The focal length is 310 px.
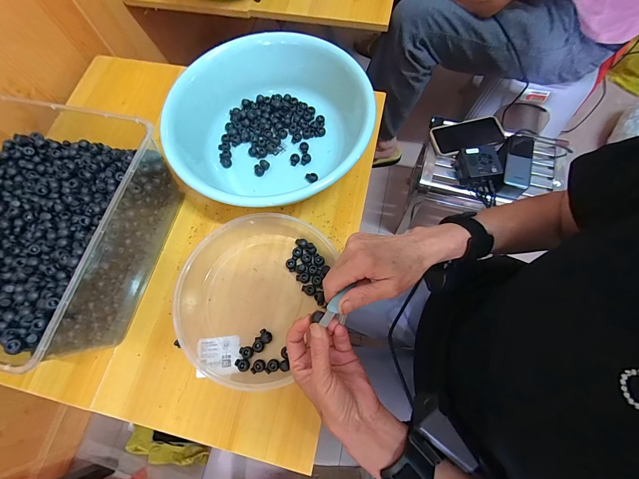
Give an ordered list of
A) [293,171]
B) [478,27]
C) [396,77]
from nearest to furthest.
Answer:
1. [293,171]
2. [478,27]
3. [396,77]

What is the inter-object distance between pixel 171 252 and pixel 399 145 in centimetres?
85.3

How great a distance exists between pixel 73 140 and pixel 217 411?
1.488 ft

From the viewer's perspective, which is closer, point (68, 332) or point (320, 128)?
point (68, 332)

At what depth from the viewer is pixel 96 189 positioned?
1.424 ft

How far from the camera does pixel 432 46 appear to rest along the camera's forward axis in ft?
2.132

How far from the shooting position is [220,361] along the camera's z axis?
412mm

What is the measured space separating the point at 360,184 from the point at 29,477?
0.982 metres

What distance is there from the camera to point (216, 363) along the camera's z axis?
41.1 centimetres

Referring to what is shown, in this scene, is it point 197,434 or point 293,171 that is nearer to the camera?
point 197,434

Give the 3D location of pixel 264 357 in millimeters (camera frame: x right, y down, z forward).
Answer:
(-73, 156, 408)

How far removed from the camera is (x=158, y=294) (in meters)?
0.455

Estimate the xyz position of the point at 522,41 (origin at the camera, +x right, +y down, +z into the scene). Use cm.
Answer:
(43.0, -42.1, 65.3)

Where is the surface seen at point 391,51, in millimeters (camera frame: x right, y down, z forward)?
(163, -427, 698)

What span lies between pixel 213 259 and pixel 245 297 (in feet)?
0.259

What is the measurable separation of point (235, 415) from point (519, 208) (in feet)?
1.393

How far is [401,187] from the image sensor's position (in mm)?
1048

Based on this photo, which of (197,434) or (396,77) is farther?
(396,77)

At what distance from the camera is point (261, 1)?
649mm

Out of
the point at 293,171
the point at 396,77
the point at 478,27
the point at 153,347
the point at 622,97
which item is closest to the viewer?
the point at 153,347

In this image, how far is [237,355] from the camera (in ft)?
1.348

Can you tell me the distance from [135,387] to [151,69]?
0.571 meters

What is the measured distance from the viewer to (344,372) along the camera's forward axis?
12.38 inches
